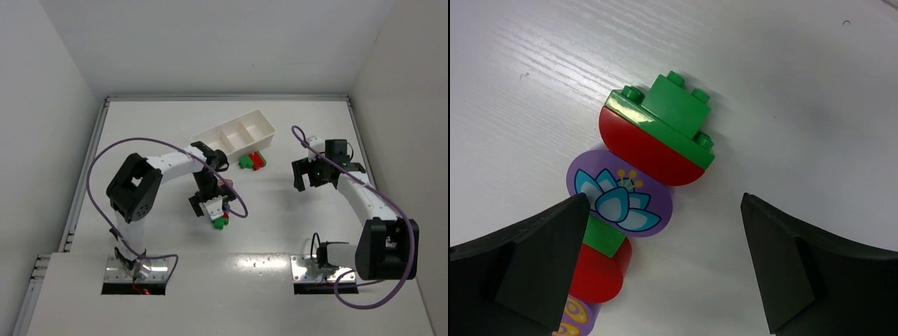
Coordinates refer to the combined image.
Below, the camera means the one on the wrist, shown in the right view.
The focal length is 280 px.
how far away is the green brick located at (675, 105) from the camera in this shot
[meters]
0.140 meters
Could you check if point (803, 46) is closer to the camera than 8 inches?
yes
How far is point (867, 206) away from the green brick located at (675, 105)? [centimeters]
14.8 centimeters
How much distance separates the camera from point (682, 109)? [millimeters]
141 millimeters
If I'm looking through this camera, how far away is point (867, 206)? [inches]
7.2 inches
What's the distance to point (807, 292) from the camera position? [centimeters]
7.8 centimeters
